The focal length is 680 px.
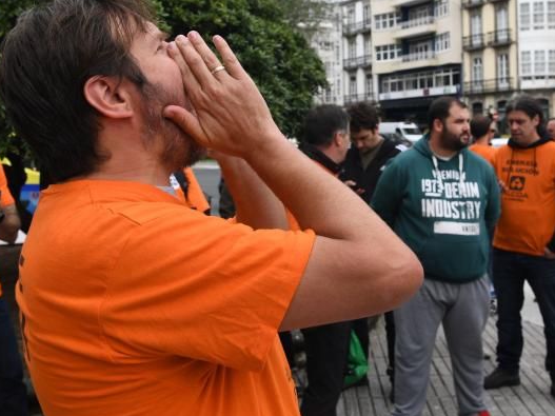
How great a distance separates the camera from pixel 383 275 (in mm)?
1211

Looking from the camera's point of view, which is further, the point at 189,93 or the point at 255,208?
the point at 255,208

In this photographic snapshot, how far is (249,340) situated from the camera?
46.6 inches

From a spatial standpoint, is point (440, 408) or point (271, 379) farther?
point (440, 408)

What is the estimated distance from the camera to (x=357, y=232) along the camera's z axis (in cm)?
122

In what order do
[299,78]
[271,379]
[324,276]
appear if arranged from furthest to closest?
[299,78]
[271,379]
[324,276]

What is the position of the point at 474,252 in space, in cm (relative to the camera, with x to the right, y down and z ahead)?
(127, 28, 433)

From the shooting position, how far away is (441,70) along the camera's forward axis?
53.5 meters

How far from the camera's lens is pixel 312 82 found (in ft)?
24.2

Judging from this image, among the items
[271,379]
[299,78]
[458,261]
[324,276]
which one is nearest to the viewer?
[324,276]

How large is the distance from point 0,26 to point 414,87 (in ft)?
177

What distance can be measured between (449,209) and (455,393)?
147 centimetres

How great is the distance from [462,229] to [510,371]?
1.62 meters

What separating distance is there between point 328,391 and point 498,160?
2.78m

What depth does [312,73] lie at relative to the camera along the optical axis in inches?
287

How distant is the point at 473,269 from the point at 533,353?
2.20 metres

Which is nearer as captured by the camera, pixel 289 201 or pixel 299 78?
pixel 289 201

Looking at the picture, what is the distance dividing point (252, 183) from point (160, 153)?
34 centimetres

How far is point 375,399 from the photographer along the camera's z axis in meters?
5.17

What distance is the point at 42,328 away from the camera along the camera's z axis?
1302 millimetres

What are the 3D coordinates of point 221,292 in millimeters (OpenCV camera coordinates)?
(-94, 142, 1169)

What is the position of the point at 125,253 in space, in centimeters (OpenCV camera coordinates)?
(-26, 8, 118)

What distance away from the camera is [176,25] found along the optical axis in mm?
6127
